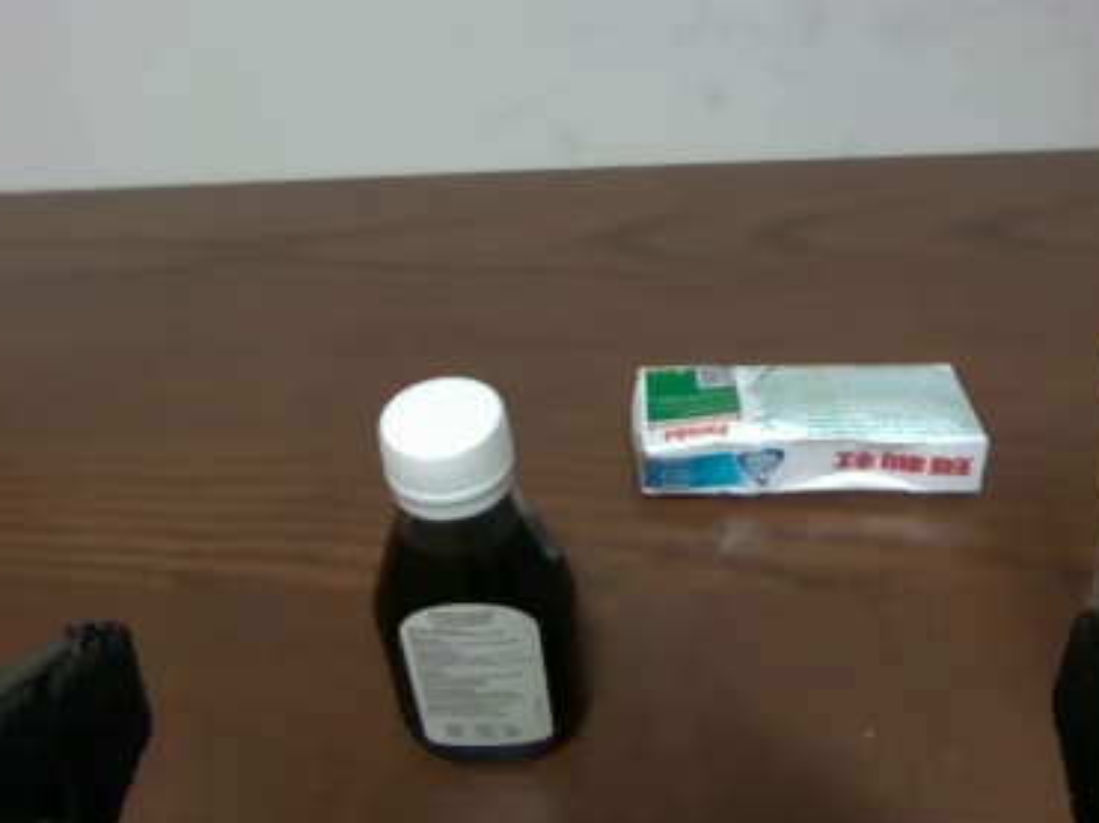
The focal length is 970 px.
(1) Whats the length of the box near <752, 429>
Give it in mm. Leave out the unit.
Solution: 119
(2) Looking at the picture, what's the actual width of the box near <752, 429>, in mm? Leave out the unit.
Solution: 46
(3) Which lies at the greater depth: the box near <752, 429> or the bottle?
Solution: box
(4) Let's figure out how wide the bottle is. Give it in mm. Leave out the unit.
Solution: 47
